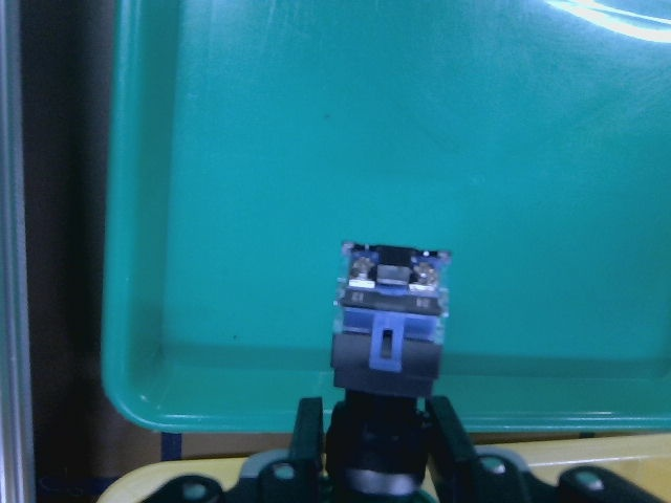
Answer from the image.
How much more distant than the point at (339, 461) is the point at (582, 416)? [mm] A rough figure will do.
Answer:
126
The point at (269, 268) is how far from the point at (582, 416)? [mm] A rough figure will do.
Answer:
183
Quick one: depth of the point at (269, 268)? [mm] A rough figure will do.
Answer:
240
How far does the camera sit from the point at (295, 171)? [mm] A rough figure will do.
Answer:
234
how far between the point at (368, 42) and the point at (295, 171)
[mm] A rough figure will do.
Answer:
70
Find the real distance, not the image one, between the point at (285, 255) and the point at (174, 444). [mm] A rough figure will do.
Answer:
112
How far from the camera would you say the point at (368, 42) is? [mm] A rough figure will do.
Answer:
230
